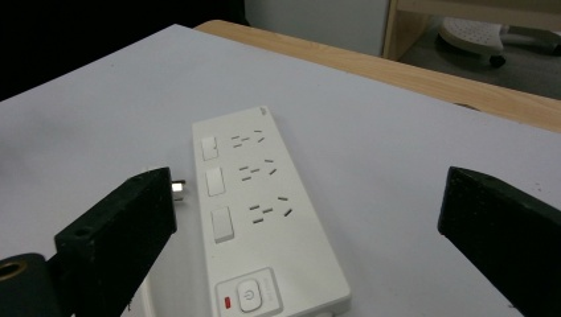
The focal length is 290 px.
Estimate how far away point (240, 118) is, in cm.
30.3
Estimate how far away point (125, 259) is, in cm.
6.8
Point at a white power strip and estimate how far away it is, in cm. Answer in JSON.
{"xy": [275, 274], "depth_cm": 18.3}
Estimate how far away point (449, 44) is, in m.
1.652
